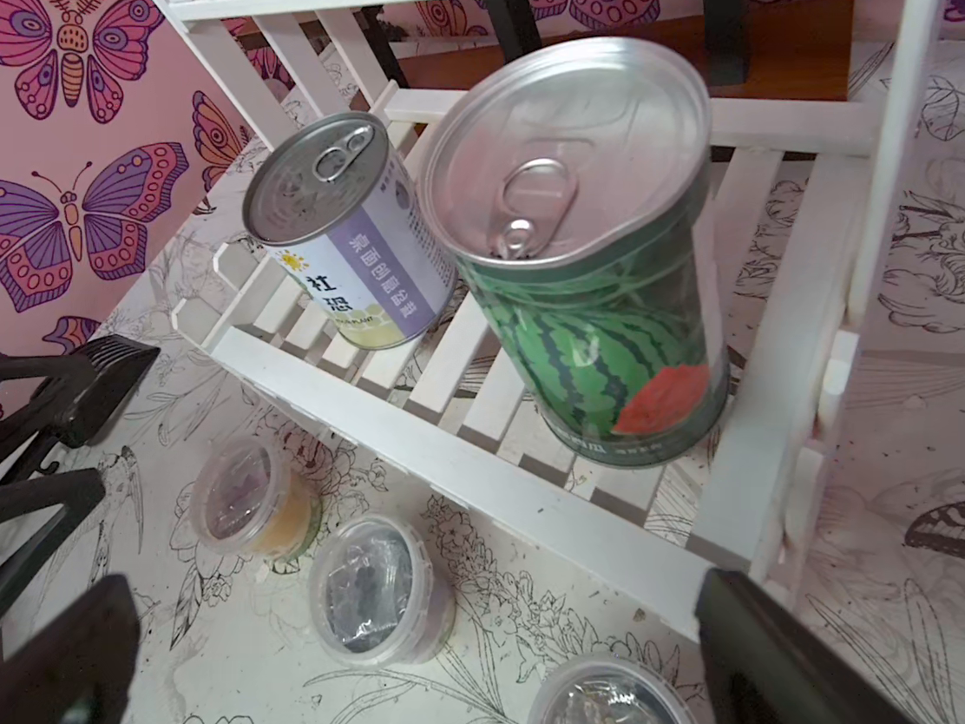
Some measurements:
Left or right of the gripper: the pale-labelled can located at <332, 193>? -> I'd say left.
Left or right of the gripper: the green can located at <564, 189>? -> I'd say right.
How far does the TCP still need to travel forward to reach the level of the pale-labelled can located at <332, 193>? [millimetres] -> The pale-labelled can located at <332, 193>: 176 millimetres.
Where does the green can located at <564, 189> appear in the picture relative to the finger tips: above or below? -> The green can located at <564, 189> appears above the finger tips in the picture.
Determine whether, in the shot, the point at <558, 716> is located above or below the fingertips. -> The point at <558, 716> appears below the fingertips in the shot.
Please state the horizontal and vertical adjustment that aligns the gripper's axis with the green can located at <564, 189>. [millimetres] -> Go 35 millimetres to the right and 41 millimetres up.
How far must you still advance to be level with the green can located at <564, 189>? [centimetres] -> The green can located at <564, 189>: 7.6 centimetres.
